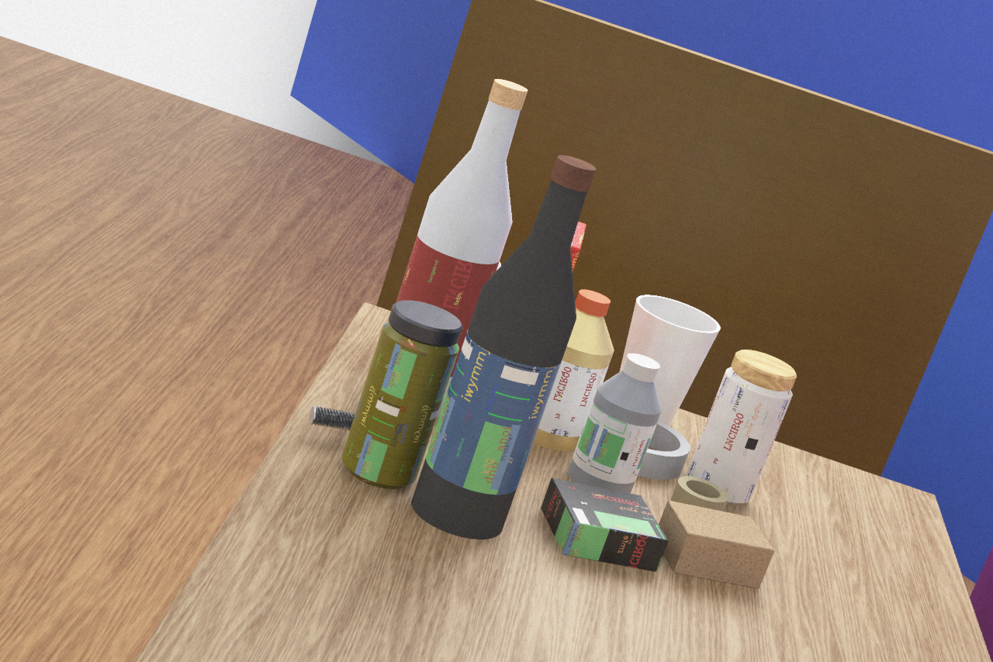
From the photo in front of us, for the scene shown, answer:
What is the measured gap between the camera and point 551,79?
2.030 meters

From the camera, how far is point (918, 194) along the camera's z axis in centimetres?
202.5

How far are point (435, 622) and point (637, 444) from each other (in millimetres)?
351

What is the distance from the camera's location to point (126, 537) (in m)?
3.179

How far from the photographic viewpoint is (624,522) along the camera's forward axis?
4.671ft

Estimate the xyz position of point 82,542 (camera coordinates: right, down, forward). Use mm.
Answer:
(-726, 371, 3115)

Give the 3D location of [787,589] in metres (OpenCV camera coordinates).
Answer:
(0.242, 0.215, 1.476)

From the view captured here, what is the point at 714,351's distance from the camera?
210.5 cm

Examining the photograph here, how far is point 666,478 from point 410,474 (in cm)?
30.4

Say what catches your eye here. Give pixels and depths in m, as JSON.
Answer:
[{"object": "jar", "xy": [402, 394], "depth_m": 1.381}]

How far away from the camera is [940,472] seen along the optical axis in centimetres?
434.9

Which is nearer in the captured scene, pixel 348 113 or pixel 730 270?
pixel 730 270

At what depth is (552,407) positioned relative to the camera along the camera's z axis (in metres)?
1.590

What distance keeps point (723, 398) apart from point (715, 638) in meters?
0.298

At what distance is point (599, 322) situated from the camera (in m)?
1.585

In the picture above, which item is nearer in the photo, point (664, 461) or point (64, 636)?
point (664, 461)

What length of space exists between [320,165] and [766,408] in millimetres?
4474
